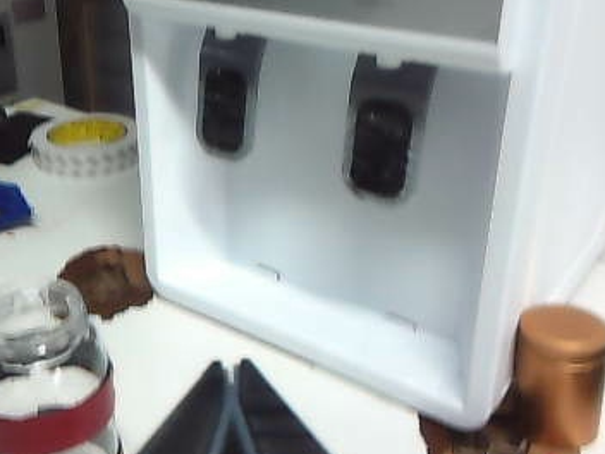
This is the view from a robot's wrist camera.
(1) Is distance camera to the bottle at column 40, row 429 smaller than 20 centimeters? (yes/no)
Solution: No
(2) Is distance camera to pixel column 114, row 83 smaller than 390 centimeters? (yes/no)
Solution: Yes
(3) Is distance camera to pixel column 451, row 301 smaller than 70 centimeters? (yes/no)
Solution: Yes
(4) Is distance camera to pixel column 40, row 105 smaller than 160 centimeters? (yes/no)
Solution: Yes
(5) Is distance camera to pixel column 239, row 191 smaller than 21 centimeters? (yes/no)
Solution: No
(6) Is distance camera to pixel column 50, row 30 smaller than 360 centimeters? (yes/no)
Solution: Yes
